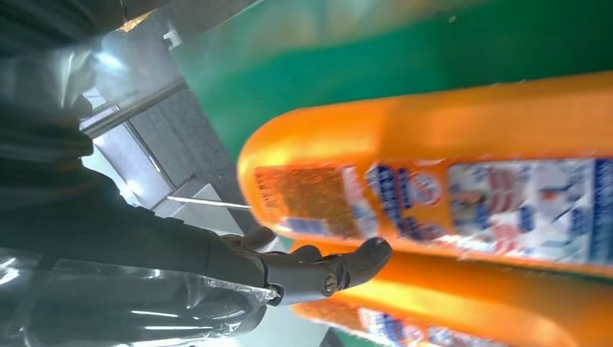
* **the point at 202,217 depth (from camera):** 217.7 cm.
